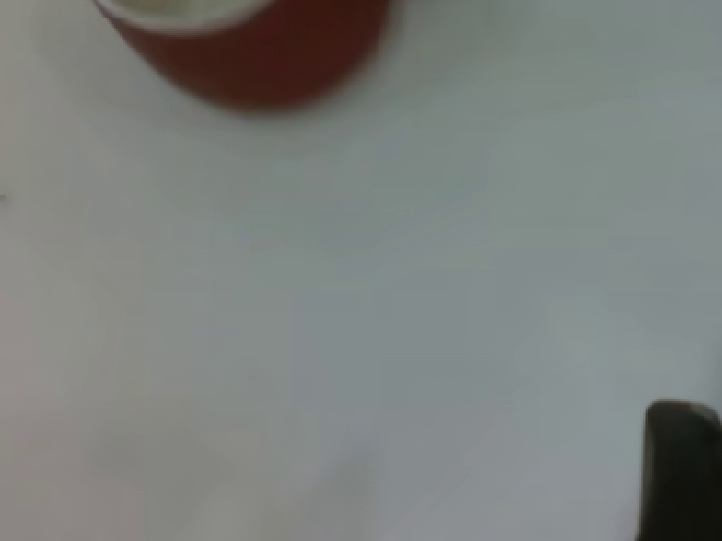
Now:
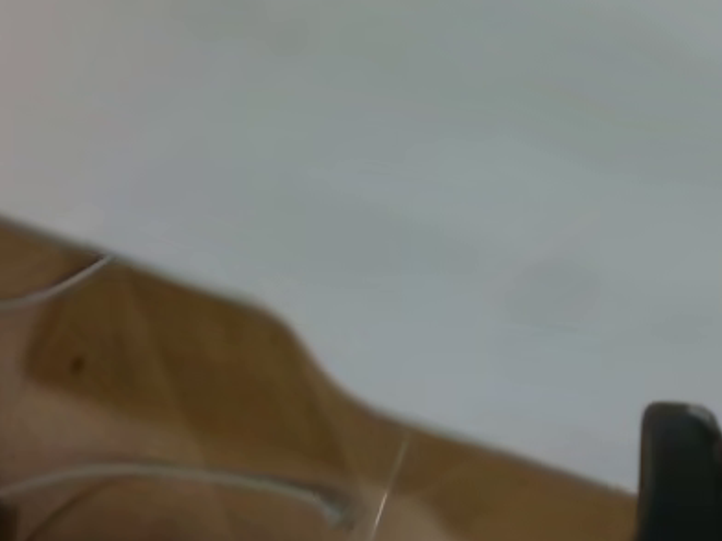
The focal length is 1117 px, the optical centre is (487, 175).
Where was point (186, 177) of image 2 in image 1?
out of view
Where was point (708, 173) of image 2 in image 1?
out of view
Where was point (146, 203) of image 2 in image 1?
out of view
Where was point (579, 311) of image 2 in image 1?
out of view
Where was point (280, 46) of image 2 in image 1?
out of view
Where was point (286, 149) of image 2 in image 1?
out of view
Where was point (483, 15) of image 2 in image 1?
[335, 434]
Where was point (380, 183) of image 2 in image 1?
out of view
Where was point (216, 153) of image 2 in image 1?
out of view
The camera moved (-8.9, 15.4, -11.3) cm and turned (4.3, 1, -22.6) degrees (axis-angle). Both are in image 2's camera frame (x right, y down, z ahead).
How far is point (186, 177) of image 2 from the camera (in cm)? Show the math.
Same point in image 1: out of view, so can't triangulate
Depth: about 45.7 cm
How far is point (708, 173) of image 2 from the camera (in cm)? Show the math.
Same point in image 1: out of view, so can't triangulate
Depth: about 45.1 cm
